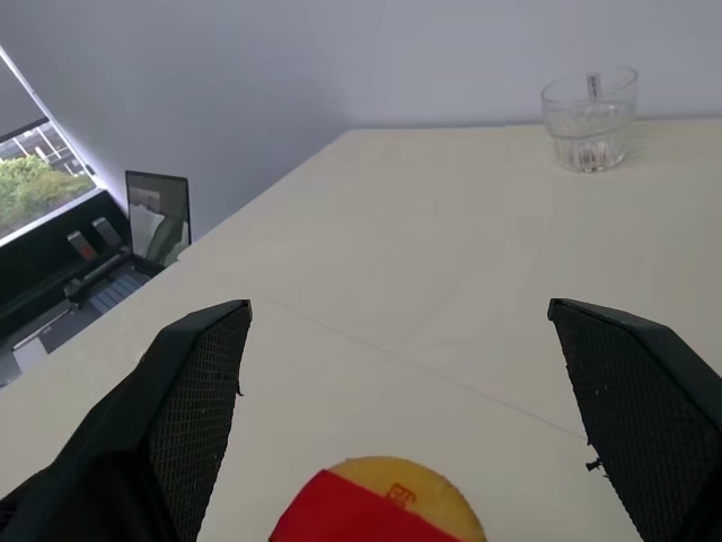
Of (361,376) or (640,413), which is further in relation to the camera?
(361,376)

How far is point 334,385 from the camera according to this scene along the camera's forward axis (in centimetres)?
32.7

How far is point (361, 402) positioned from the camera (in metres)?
0.31

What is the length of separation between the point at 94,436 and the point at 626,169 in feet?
1.52

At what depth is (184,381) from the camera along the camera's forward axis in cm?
6.6

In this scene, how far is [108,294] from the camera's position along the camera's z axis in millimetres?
935

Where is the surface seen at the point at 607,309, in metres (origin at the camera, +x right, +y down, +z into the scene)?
(0.050, 0.008, 0.087)

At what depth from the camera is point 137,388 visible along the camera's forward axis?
62mm

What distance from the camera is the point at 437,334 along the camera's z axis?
0.33 m

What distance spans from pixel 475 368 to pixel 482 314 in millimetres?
50

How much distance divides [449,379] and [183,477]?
24.9 cm

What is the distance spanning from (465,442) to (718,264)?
0.20m

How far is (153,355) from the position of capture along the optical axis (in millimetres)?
69

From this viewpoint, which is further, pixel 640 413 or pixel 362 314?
pixel 362 314

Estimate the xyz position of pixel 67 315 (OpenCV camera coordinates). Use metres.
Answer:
(-0.605, 0.096, 0.927)

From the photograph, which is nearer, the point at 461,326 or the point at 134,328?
the point at 461,326

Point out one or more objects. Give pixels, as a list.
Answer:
- yellowish cap [392,494]

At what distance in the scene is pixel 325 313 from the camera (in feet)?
1.31
